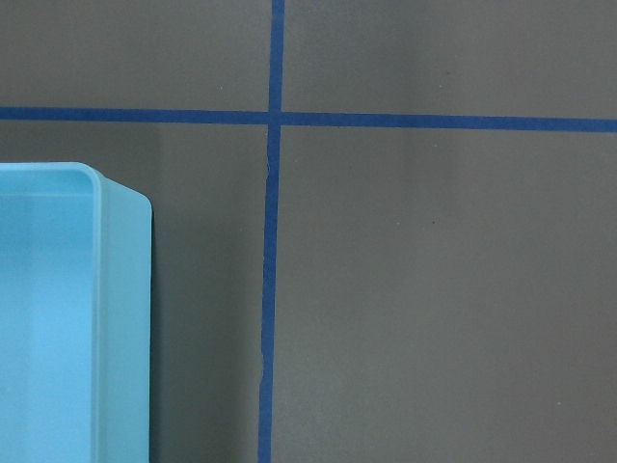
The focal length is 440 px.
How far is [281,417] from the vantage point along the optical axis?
35.8cm

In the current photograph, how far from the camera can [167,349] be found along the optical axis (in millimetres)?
359

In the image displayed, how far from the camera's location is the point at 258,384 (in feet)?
1.18

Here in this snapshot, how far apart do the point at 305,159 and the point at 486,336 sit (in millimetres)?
204

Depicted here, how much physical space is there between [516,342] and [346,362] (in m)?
0.14

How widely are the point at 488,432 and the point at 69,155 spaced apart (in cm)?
40.6

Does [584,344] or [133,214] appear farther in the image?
[584,344]

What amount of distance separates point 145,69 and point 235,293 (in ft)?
0.64

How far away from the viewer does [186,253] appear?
35.9cm

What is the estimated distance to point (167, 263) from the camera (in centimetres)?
35.9

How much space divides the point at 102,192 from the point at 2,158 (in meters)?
0.17

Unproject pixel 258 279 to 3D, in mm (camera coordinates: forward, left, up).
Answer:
(359, 40, -40)

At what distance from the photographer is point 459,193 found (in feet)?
1.18

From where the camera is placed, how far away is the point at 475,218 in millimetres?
359

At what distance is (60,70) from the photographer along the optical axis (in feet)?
1.18

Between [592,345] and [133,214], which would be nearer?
[133,214]

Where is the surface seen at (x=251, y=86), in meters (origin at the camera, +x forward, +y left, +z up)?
(0.360, 0.047, 0.116)

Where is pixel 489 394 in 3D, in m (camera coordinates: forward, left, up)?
(0.358, -0.146, -0.133)

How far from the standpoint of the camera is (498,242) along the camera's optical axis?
1.176 ft

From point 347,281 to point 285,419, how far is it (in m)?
0.12
